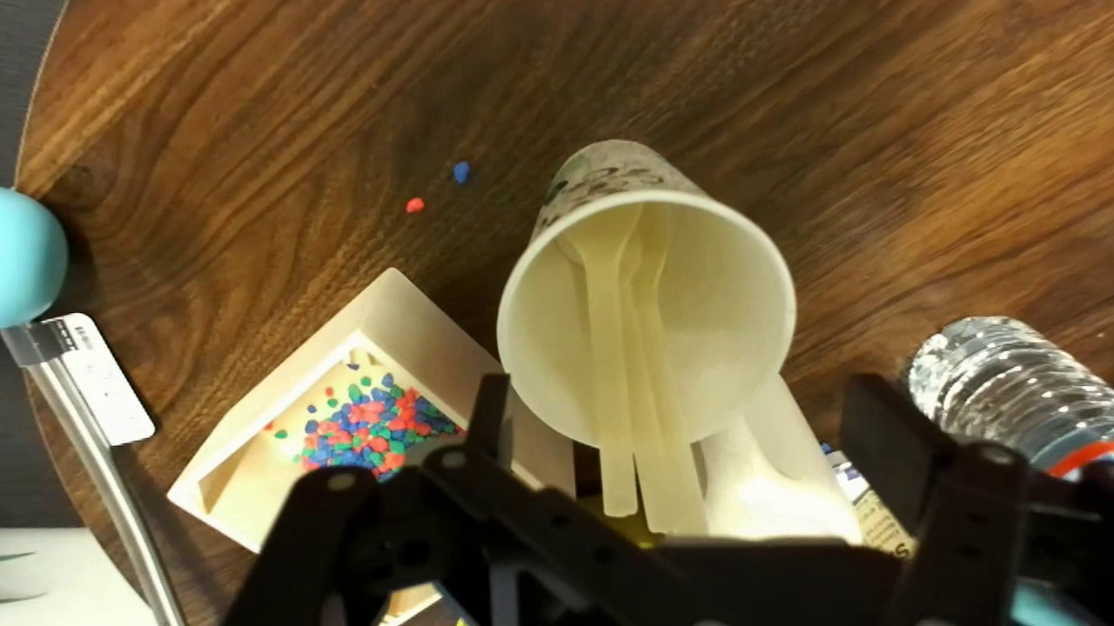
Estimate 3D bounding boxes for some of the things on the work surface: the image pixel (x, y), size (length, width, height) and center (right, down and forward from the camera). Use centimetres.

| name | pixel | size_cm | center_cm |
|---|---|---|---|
| white paper cup | [728, 299] | [8.6, 8.5, 11.5] | [2.5, -2.2, 23.7] |

